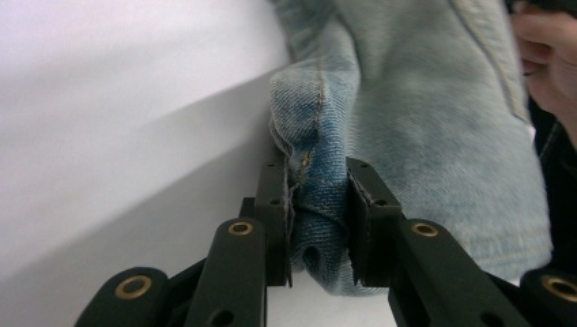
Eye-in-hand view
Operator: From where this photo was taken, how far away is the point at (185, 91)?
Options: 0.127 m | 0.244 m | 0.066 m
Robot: 0.127 m
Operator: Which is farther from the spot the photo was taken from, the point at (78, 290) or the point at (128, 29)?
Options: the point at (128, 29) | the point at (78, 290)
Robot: the point at (128, 29)
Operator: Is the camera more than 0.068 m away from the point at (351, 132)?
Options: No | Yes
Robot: Yes
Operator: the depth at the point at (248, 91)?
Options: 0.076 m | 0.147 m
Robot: 0.147 m
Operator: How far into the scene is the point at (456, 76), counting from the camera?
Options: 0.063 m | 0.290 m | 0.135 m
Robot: 0.135 m
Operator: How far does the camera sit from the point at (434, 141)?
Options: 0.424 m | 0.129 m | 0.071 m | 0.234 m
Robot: 0.129 m
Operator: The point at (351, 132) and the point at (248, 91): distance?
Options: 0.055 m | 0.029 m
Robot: 0.055 m
